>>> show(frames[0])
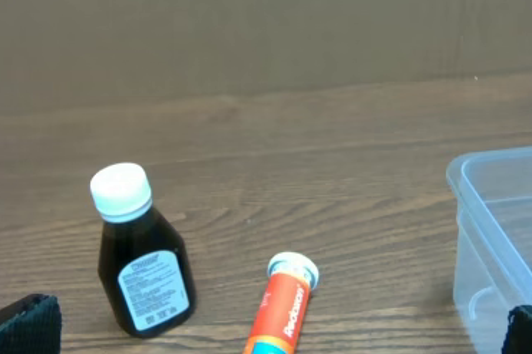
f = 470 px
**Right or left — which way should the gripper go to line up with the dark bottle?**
Left.

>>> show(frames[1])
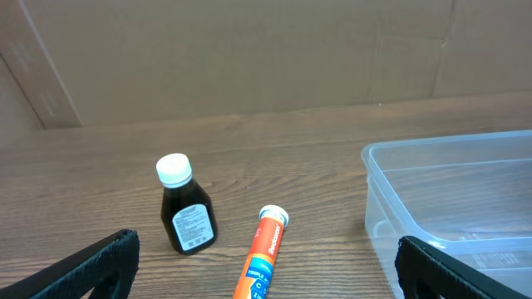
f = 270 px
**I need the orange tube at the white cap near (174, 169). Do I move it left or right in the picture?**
Left.

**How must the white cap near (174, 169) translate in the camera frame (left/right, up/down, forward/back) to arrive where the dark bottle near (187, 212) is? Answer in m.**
0.007 meters right; 0.043 meters down; 0.015 meters forward.

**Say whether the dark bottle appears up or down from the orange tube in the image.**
Up.

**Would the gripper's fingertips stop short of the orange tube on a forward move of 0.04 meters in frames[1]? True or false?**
True.

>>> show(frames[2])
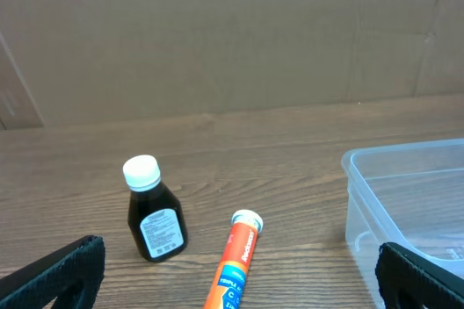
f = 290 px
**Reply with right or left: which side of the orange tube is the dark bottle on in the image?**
Left.

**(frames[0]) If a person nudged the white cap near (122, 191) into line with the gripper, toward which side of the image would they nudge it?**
Right.

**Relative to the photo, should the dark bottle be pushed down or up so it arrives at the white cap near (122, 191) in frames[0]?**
Up.

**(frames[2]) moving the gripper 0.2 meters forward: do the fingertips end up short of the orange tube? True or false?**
False.

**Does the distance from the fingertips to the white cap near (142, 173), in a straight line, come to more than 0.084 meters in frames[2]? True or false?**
True.

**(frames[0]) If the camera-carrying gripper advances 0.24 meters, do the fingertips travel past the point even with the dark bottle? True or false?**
True.

